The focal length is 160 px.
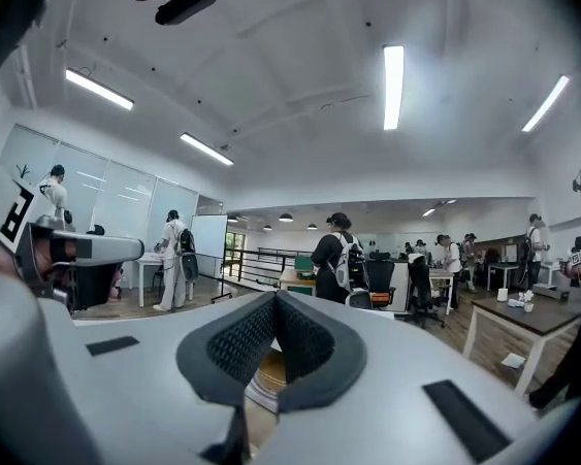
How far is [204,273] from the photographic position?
3.999 metres

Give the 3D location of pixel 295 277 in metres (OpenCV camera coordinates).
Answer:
(0.075, 0.632, 2.154)

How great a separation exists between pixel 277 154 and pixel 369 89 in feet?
8.964

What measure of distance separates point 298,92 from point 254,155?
2.216 m

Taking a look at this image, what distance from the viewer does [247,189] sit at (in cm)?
430.4

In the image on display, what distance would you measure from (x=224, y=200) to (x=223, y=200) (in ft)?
0.158

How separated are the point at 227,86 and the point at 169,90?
1127 mm

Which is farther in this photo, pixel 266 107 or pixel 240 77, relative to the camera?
pixel 266 107

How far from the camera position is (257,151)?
151.80 inches

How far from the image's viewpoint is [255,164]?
4.244m

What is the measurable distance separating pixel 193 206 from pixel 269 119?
2.849m

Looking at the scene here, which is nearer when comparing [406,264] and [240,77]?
[240,77]

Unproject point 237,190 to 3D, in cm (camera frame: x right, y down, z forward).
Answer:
(-159.3, -127.7, 446.1)

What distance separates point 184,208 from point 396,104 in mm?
4520

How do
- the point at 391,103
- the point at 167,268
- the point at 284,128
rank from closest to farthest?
the point at 391,103 < the point at 167,268 < the point at 284,128

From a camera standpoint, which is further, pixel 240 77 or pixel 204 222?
pixel 204 222

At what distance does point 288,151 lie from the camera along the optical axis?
381.9cm

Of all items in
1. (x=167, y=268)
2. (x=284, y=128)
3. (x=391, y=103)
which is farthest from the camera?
(x=284, y=128)

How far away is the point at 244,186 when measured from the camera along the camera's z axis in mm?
4367

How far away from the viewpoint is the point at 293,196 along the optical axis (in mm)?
3664

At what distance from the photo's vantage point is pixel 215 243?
116.27 inches

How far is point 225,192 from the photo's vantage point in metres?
4.425

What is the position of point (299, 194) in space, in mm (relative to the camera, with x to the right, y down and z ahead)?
(225, -895, 3603)
